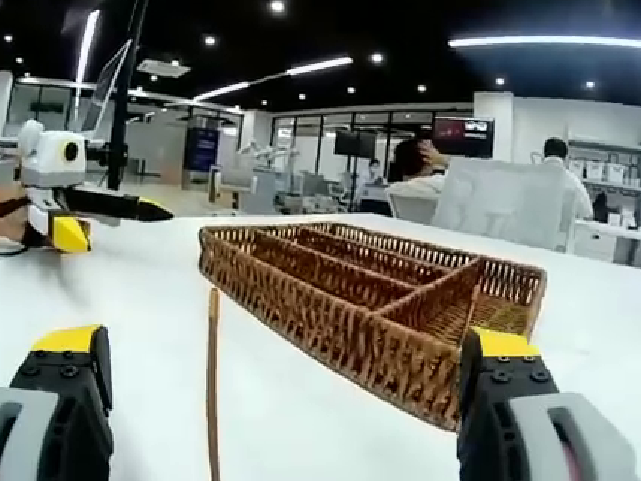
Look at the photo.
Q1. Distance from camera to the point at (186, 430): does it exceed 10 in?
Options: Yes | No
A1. No

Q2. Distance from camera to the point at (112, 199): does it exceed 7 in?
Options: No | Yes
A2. Yes

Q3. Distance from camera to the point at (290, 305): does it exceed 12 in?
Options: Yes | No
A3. No

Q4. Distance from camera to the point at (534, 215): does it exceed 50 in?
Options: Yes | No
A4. No

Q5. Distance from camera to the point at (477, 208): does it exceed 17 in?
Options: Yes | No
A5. Yes

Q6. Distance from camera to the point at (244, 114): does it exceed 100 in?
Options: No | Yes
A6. Yes

